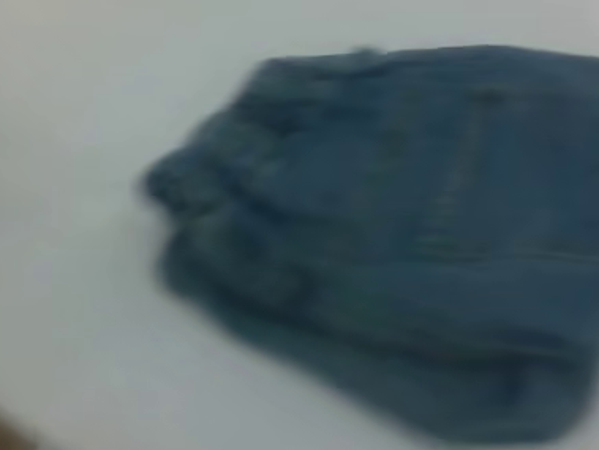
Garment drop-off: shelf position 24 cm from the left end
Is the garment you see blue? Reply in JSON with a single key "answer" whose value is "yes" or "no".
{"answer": "yes"}
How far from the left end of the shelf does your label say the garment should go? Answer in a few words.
24 cm
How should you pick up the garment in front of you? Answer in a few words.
Pinch the fabric firmly, then lift slowly
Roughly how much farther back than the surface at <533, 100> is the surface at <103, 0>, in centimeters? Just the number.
13
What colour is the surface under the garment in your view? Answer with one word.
White
